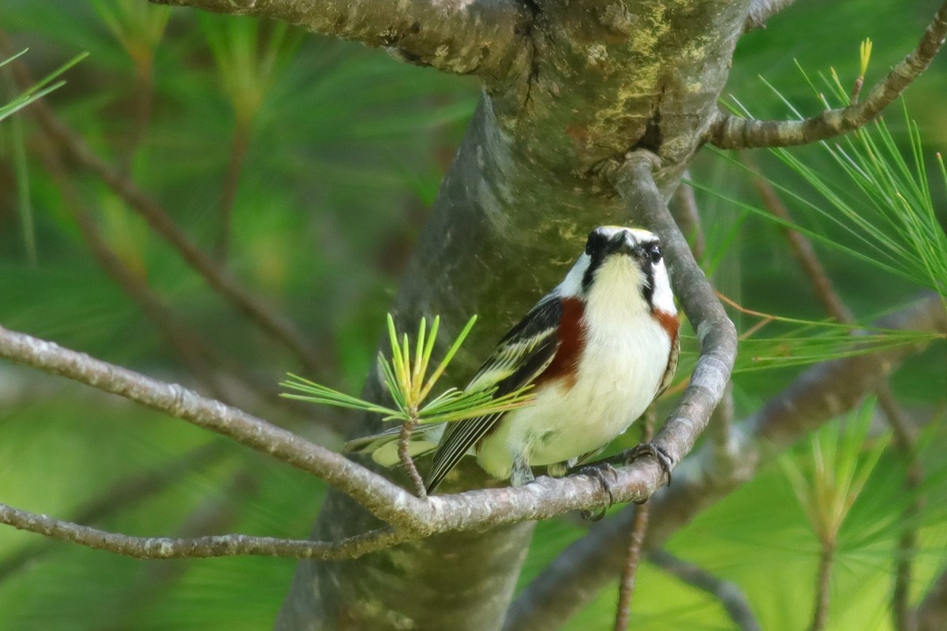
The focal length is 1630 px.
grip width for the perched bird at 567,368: 54 mm
